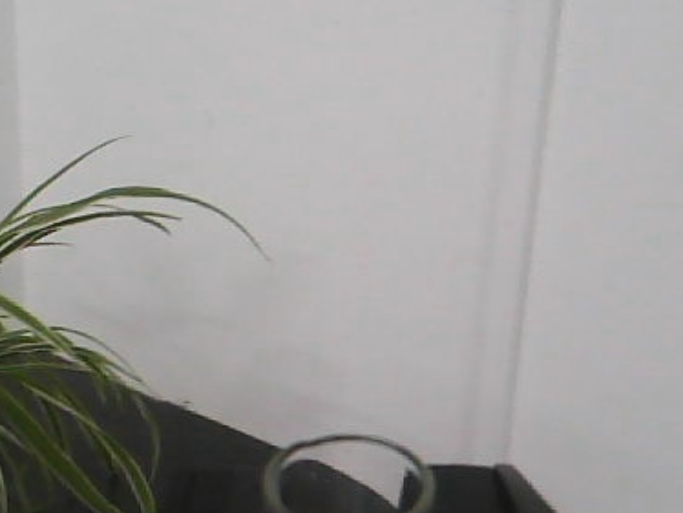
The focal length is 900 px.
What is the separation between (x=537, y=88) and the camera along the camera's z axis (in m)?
0.72

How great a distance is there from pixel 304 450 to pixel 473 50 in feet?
2.23

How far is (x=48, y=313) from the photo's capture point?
119.9 centimetres

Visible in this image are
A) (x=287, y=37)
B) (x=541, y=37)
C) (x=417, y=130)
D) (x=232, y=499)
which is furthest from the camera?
(x=287, y=37)

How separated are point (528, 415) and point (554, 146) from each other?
0.743 feet

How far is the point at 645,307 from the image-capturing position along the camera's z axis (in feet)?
2.26

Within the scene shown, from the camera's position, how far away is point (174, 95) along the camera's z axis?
0.98m

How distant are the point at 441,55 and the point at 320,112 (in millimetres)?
141

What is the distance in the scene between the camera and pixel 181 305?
3.361 ft

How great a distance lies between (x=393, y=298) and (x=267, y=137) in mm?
212

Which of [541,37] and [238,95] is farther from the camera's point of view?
[238,95]

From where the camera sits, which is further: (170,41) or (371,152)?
(170,41)

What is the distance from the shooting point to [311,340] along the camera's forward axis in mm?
907

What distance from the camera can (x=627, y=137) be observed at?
68.2 cm

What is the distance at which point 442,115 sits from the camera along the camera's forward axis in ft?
2.55

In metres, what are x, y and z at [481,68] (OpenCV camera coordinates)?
(0.115, -0.154, 0.748)

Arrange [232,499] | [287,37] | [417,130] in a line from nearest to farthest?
1. [232,499]
2. [417,130]
3. [287,37]

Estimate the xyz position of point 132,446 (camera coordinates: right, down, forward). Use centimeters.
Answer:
(-22.0, 20.1, 94.4)

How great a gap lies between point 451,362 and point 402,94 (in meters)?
0.24

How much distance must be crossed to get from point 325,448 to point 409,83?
2.320ft

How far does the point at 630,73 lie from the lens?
0.67m

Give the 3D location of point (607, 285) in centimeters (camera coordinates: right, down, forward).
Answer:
(20.7, 2.3, 70.5)

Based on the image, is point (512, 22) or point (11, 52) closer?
point (512, 22)
